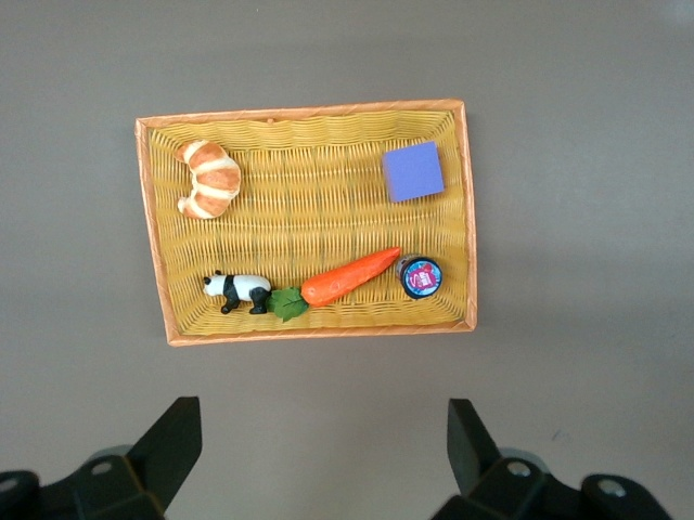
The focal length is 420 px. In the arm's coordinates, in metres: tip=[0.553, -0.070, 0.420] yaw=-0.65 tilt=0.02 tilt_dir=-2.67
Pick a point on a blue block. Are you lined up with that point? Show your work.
Blue block: pixel (413, 167)
Spot straight below the gripper: (344, 282)
Error right in the image ≈ 0.085 m
Error up in the image ≈ 0.141 m
Image right, in the arm's axes = (cos(yaw), sin(yaw)) = (cos(-0.65), sin(-0.65)) = (0.796, -0.605)
Image up, in the arm's axes = (-sin(yaw), cos(yaw)) = (0.605, 0.796)
Move = error right · image right + error up · image up = 0.085 · (0.796, -0.605) + 0.141 · (0.605, 0.796) = (0.153, 0.061) m
New position = tip + move = (0.553, -0.070) + (0.153, 0.061) = (0.706, -0.009) m
Length of the move = √(0.153² + 0.061²) = 0.165 m
Lined up (within 0.02 m)? 0.165 ≥ 0.02, so no
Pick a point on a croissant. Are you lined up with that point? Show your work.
Croissant: pixel (215, 172)
Spot straight below the gripper: (344, 282)
Error right in the image ≈ -0.156 m
Error up in the image ≈ 0.141 m
Image right, in the arm's axes = (cos(yaw), sin(yaw)) = (cos(-0.65), sin(-0.65)) = (0.796, -0.605)
Image up, in the arm's axes = (-sin(yaw), cos(yaw)) = (0.605, 0.796)
Move = error right · image right + error up · image up = -0.156 · (0.796, -0.605) + 0.141 · (0.605, 0.796) = (-0.039, 0.207) m
New position = tip + move = (0.553, -0.070) + (-0.039, 0.207) = (0.514, 0.137) m
Length of the move = √((-0.039)² + 0.207²) = 0.211 m
Lined up (within 0.02 m)? 0.211 ≥ 0.02, so no
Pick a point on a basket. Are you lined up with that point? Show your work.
Basket: pixel (311, 210)
Spot straight below the gripper: (344, 282)
Error right in the image ≈ -0.044 m
Error up in the image ≈ 0.094 m
Image right, in the arm's axes = (cos(yaw), sin(yaw)) = (cos(-0.65), sin(-0.65)) = (0.796, -0.605)
Image up, in the arm's axes = (-sin(yaw), cos(yaw)) = (0.605, 0.796)
Move = error right · image right + error up · image up = -0.044 · (0.796, -0.605) + 0.094 · (0.605, 0.796) = (0.022, 0.101) m
New position = tip + move = (0.553, -0.070) + (0.022, 0.101) = (0.575, 0.031) m
Length of the move = √(0.022² + 0.101²) = 0.103 m
Lined up (within 0.02 m)? 0.103 ≥ 0.02, so no
